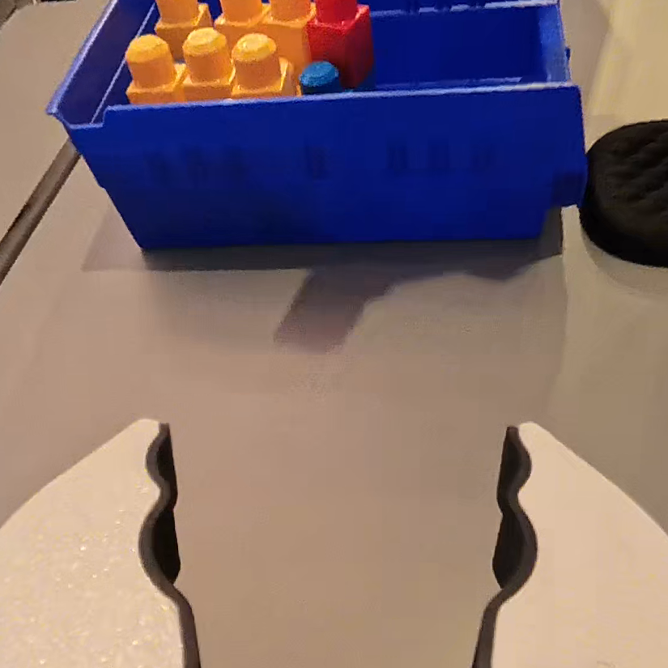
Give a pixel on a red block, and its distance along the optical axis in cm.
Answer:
(341,24), 47.1 cm

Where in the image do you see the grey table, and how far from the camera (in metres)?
[410,360], 0.369 metres

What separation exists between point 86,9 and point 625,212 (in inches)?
23.81

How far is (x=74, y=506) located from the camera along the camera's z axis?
3.78 inches

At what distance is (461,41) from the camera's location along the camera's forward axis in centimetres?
53.6

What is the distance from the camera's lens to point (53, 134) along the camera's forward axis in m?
0.58

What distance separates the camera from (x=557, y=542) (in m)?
0.09

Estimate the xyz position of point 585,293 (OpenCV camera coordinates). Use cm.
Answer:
(14.6, -1.8, 38.9)

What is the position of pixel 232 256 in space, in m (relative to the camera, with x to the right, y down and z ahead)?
(-0.066, -0.044, 0.451)

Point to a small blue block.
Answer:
[320,78]

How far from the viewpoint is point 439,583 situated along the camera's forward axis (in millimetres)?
275

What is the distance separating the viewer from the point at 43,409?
37.6cm

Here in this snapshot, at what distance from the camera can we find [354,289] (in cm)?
41.5

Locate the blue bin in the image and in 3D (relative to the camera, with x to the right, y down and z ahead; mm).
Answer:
(325, 176), at (-4, -84, 400)

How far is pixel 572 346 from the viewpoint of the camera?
0.36 metres
